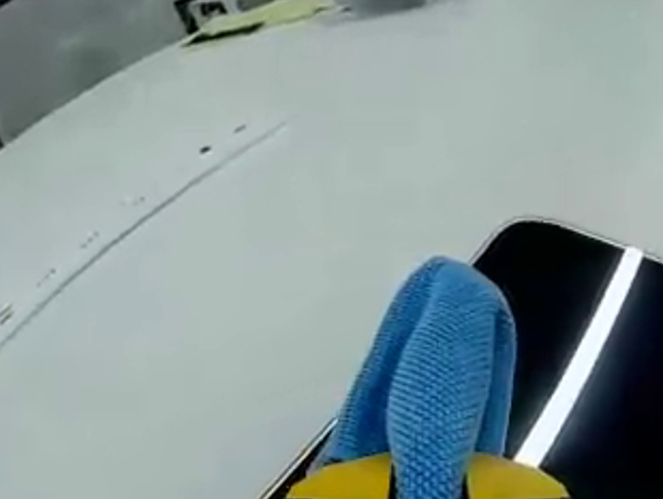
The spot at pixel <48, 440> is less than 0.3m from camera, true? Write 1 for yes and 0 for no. 1
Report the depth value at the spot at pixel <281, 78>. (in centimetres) It's roughly 44.6cm from the lens.
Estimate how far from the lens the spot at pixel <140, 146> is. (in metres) 0.401m.
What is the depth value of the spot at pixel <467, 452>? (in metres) It's 0.090m away.
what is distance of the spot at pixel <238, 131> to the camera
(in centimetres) It's 36.1cm away.
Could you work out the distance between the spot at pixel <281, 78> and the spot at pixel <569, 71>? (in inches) Somewhere around 11.1in.
